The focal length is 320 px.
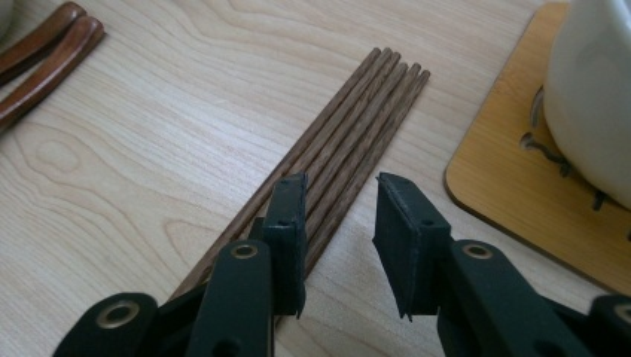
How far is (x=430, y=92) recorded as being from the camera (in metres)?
0.160

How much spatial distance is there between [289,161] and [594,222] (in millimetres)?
127

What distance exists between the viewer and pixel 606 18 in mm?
88

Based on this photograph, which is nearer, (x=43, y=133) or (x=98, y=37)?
(x=43, y=133)

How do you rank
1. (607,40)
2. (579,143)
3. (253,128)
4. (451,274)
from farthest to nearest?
(253,128), (579,143), (607,40), (451,274)

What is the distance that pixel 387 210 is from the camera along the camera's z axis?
91 mm

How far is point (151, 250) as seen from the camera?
13.2cm

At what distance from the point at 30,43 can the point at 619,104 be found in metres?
0.252

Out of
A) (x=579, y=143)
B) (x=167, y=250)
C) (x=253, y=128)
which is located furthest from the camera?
(x=253, y=128)

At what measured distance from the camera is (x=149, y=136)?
0.153 meters

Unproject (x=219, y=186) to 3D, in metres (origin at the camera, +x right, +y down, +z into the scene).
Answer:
(-0.042, 0.004, 0.142)

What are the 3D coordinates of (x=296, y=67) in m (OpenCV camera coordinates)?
(-0.009, -0.057, 0.167)

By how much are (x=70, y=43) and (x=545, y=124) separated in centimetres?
24.1

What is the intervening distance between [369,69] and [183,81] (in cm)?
9.5

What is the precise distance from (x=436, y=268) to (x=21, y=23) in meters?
0.249

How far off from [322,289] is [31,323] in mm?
111

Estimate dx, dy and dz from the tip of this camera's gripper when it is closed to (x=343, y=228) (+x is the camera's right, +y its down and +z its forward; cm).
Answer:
(0.3, 1.4, 2.2)

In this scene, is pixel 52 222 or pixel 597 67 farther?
pixel 52 222

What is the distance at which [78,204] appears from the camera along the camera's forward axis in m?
0.141

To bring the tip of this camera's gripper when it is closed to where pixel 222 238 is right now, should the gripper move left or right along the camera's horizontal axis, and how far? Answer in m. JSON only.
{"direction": "left", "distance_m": 0.045}

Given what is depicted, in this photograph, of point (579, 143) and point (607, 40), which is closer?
point (607, 40)

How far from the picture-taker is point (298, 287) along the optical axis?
0.077 meters

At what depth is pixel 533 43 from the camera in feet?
0.548

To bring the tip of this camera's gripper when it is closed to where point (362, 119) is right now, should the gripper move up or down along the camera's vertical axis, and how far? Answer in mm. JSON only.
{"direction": "up", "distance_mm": 34}

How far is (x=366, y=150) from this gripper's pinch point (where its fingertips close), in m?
0.040

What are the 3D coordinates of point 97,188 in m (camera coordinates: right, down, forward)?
(-0.097, 0.004, 0.144)

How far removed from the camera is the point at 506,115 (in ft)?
0.492
